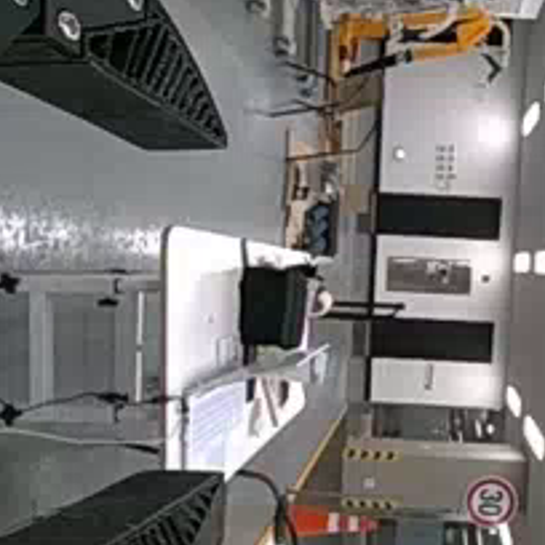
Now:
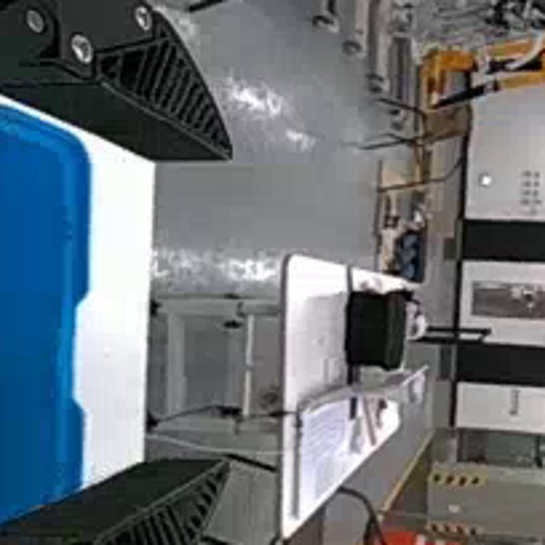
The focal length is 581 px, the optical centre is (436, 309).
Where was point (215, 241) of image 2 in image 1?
[96, 210]
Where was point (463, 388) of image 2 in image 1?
[377, 363]
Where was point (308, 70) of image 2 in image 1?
[205, 27]
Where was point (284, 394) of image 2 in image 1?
[166, 378]
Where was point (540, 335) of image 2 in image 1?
[454, 309]
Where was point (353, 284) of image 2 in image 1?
[249, 259]
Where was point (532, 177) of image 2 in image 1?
[447, 151]
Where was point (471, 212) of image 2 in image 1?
[385, 185]
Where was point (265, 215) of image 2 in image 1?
[157, 182]
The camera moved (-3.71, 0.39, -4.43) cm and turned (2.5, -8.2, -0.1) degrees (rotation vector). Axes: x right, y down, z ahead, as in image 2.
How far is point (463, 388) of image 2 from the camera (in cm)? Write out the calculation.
In image 1: (377, 363)
Lens distortion: small
Without the rotation = (377, 363) rotated by (-2.5, 8.2, 0.1) degrees = (460, 388)
Shift in x = 460 − 463 = -3 px, too small to triangulate
Depth by eye ≈ 945.9 cm
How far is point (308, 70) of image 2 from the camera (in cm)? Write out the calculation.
In image 1: (205, 27)
Lens distortion: small
Without the rotation = (205, 27) rotated by (-2.5, 8.2, 0.1) degrees = (301, 69)
Shift in x = 301 − 308 = -7 px, too small to triangulate
Depth by eye ≈ 330.2 cm
